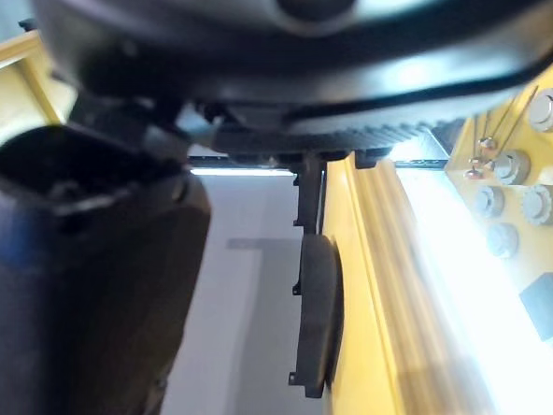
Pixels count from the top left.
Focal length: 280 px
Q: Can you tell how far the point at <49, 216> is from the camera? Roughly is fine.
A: 4 cm
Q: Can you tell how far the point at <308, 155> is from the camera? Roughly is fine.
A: 9 cm
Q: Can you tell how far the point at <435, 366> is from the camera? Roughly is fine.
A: 11 cm
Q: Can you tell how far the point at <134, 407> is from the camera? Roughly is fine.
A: 6 cm
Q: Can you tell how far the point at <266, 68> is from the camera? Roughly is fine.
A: 5 cm
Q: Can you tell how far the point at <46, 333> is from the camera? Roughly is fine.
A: 4 cm
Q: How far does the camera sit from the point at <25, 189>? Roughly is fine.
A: 4 cm
